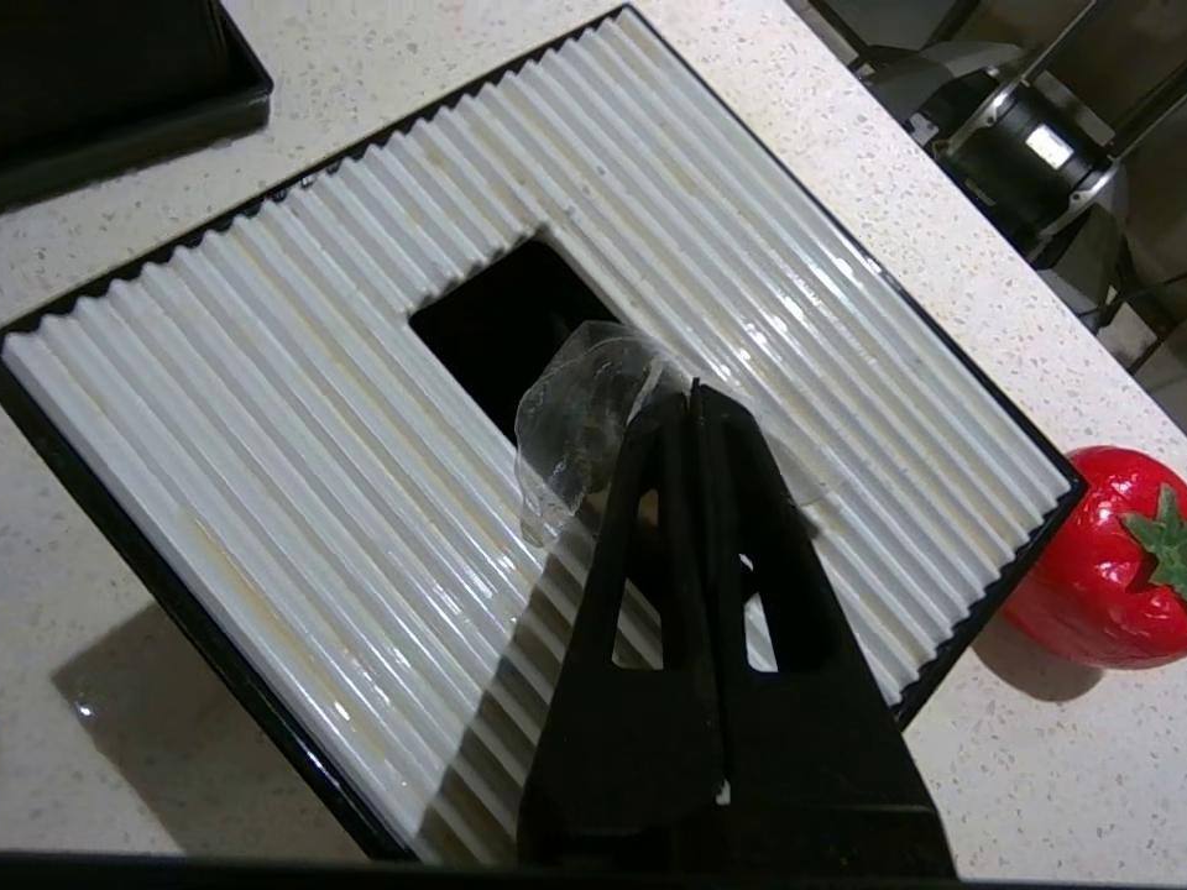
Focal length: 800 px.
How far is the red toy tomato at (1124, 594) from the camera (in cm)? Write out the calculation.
Real span ≈ 7.0 cm
Endpoints: (1094, 665), (1176, 475)
Apparent span = √((1176 - 1094)² + (665 - 475)²) = 207 px
Depth = focal length · real span / apparent span = 800 · 7.0 / 207 = 27.1 cm
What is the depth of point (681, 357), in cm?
13.6
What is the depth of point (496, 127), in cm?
14.1
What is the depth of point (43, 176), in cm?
25.9
